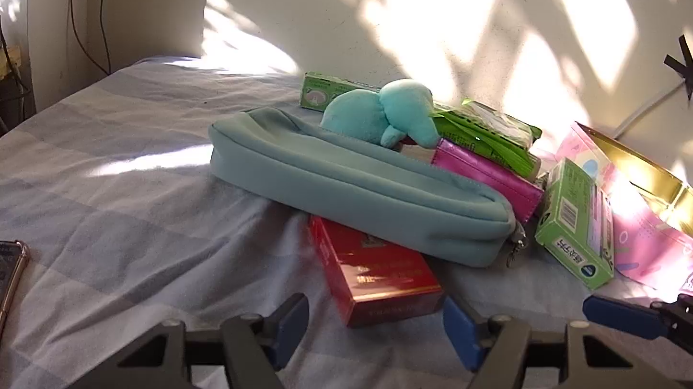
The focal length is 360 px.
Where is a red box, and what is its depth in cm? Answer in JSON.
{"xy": [379, 279], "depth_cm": 19.1}
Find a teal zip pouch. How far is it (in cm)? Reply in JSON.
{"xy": [355, 193], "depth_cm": 20.4}
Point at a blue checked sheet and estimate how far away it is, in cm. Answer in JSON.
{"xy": [120, 207], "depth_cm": 20.4}
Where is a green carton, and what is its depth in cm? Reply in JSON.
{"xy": [575, 227], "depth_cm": 26.4}
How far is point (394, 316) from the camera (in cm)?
19.5
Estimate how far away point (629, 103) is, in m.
0.475
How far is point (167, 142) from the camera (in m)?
0.275
